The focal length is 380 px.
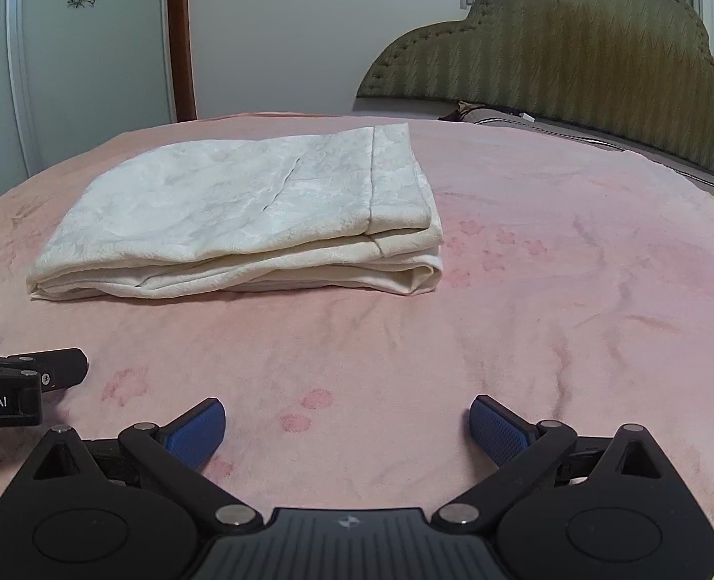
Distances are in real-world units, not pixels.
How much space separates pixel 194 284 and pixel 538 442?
172 mm

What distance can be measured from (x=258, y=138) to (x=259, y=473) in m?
0.517

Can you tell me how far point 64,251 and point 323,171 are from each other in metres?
0.179

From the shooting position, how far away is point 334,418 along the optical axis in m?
0.138

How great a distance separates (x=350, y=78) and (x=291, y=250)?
138.2cm

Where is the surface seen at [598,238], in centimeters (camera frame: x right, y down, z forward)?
(20.2, -4.6, 27.3)

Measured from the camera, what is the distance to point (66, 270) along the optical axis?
186mm

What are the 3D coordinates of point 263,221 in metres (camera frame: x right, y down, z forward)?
(-0.051, -0.038, 0.201)

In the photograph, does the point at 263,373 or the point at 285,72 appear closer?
the point at 263,373

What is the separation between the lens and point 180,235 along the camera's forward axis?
0.656ft

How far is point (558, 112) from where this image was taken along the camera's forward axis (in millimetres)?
1196

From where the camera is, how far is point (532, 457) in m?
0.072

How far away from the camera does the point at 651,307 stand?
19.6 centimetres

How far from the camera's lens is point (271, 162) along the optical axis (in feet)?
0.942

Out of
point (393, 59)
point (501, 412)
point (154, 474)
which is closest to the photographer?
point (154, 474)

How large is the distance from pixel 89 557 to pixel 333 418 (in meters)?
0.108

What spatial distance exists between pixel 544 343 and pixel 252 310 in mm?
145

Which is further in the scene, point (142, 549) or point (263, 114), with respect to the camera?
point (263, 114)

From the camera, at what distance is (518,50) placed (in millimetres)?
1101

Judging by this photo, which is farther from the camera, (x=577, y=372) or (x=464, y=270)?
(x=464, y=270)

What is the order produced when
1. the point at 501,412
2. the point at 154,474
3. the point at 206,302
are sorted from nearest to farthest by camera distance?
the point at 154,474 < the point at 501,412 < the point at 206,302

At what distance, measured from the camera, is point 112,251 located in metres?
0.181

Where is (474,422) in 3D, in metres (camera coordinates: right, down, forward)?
(0.042, 0.047, 0.126)
